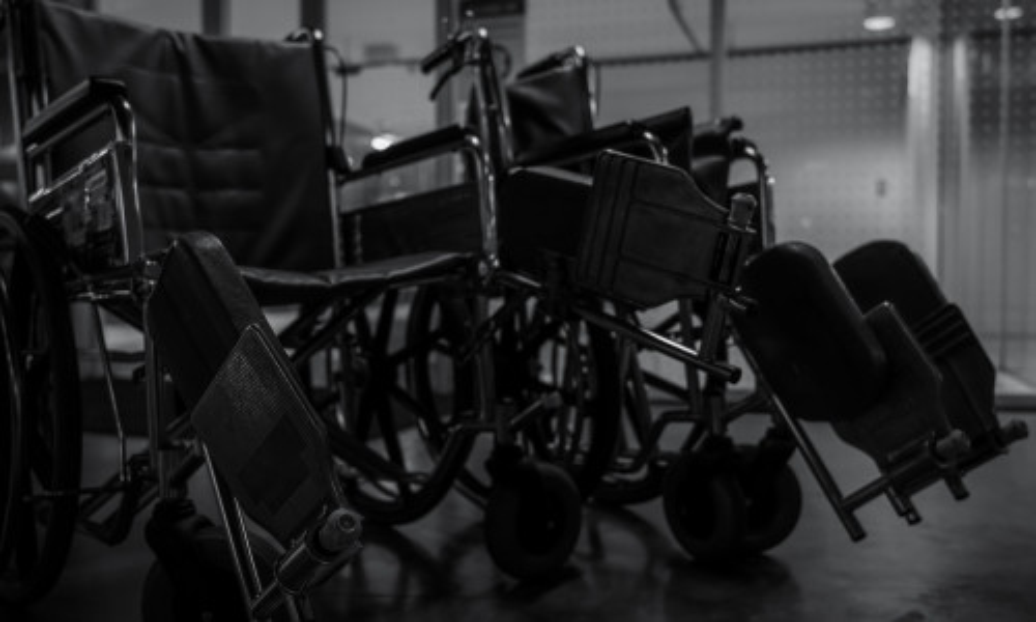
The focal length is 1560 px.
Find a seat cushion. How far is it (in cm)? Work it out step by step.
Pixel: (349, 278)
Edges: (251, 289), (471, 262)
Apparent span = √((471 - 251)² + (289 - 262)²) = 222 px
Actual span ≈ 36.7 cm
Distance = focal length × actual span / apparent span = 1560 × 36.7 / 222 = 257.9 cm
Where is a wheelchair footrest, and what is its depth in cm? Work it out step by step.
Pixel: (266, 438)
Edges: (235, 347), (299, 531)
Apparent span = √((299 - 235)² + (531 - 347)²) = 195 px
Actual span ≈ 24.7 cm
Distance = focal length × actual span / apparent span = 1560 × 24.7 / 195 = 197.6 cm
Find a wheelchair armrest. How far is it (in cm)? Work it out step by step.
Pixel: (591, 144)
Edges: (516, 162), (649, 131)
Apparent span = √((649 - 516)² + (162 - 131)²) = 137 px
Actual span ≈ 25.8 cm
Distance = focal length × actual span / apparent span = 1560 × 25.8 / 137 = 293.8 cm
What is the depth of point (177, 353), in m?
2.078
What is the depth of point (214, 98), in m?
3.260
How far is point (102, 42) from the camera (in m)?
3.079
